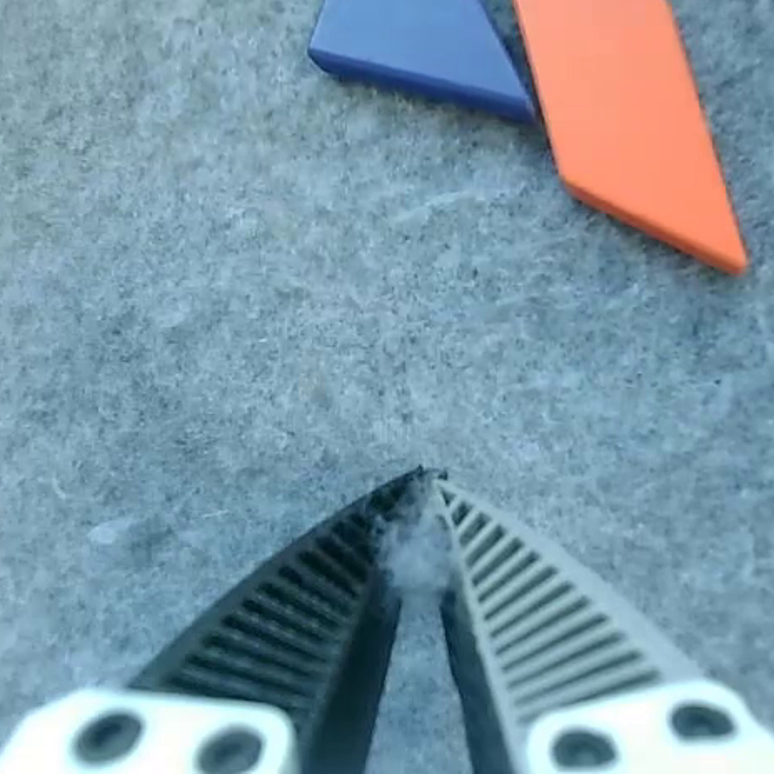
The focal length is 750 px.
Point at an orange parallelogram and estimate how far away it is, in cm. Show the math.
Location: (616, 89)
Edges: (552, 144), (697, 101)
Apparent span = sqrt((697 - 552)^2 + (144 - 101)^2) = 151 px
Real span ≈ 2.5 cm
Distance = focal length * real span / apparent span = 750 * 2.5 / 151 = 12.4 cm
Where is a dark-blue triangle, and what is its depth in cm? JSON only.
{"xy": [412, 32], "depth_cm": 13.8}
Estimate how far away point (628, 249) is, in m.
0.13
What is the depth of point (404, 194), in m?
0.15
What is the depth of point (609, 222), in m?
0.14
